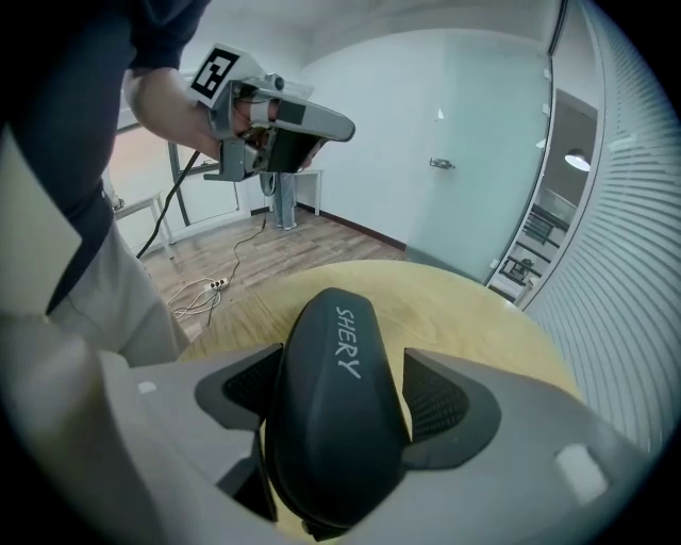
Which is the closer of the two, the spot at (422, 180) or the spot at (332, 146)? the spot at (422, 180)
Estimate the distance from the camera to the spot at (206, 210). roughly 2.11 meters
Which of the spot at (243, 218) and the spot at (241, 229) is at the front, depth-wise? the spot at (241, 229)
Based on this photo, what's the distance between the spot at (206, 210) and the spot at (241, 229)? roughly 0.86 meters
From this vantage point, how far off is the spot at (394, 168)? roughly 1.48 meters
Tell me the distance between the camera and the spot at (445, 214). roughly 1.33 meters
